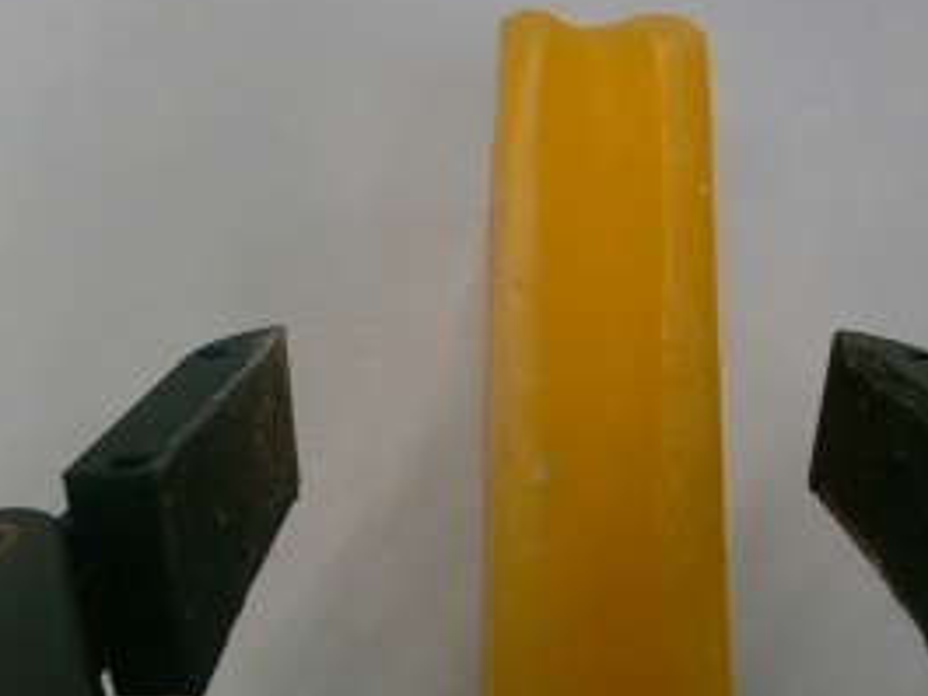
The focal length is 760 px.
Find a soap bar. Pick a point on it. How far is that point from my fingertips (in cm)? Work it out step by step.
Where the fingertips would meet: at (575, 409), depth ≈ 11.2 cm
Soap bar: at (607, 634), depth ≈ 9.0 cm
Forward = object depth − fingertip depth = 9.0 − 11.2 = -2.2 cm
Right of the fingertips ≈ 0.2 cm
Down from the fingertips ≈ 2.6 cm
Distance = √(forward² + right² + down²) = √((-2.2)² + 0.2² + 2.6²) = 3.4 cm
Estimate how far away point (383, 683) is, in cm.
15.3
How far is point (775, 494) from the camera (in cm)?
16.3
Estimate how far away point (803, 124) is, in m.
0.174
